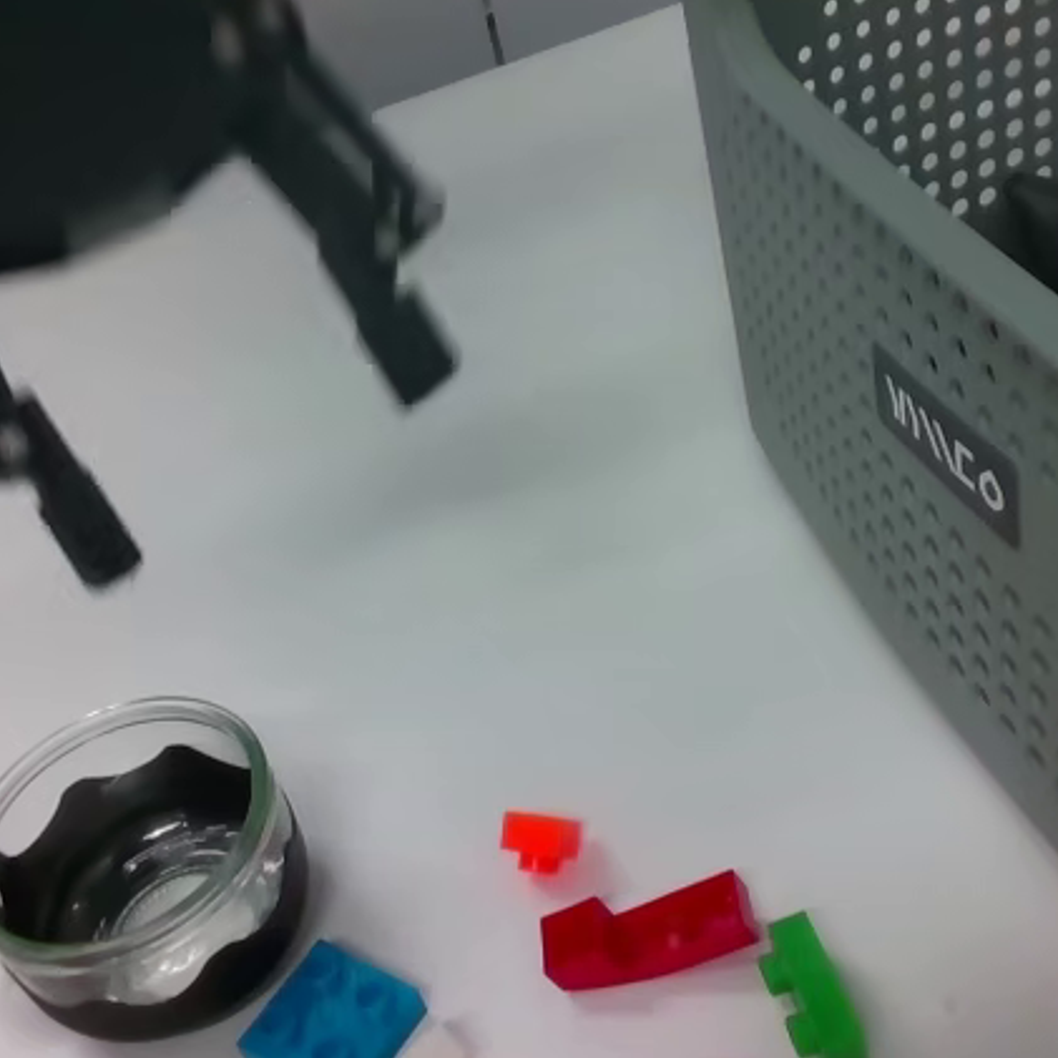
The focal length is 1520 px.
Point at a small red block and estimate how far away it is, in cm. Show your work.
Pixel: (546, 843)
Edges: (503, 840), (578, 849)
Apparent size = √((578 − 503)² + (849 − 840)²) = 76 px
Physical size ≈ 1.9 cm
Depth = focal length × physical size ÷ apparent size = 1520 × 1.9 ÷ 76 = 38.0 cm
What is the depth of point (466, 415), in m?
0.530
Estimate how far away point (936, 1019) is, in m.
0.336
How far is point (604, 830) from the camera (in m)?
0.390
